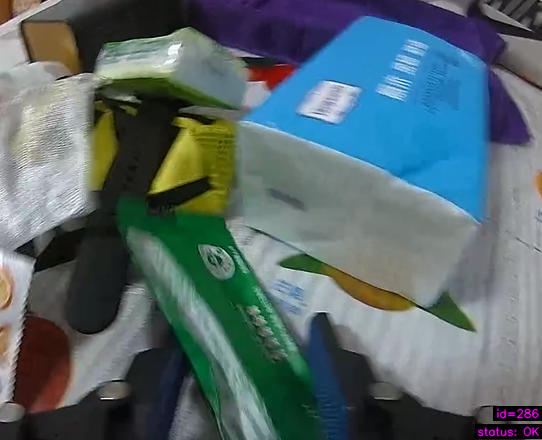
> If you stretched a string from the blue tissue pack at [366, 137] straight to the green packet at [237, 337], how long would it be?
7.5 centimetres.
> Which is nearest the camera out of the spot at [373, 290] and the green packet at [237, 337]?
The green packet at [237, 337].
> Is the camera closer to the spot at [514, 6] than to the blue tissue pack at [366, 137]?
No.
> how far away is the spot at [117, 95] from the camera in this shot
17.4 centimetres.
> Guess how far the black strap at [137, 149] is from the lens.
14.4 centimetres.
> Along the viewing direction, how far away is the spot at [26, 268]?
9.8 centimetres.
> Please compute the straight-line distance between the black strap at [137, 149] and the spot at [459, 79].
15.2 centimetres.
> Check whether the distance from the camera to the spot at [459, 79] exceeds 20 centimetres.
No.
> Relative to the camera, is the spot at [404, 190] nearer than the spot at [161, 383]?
No.
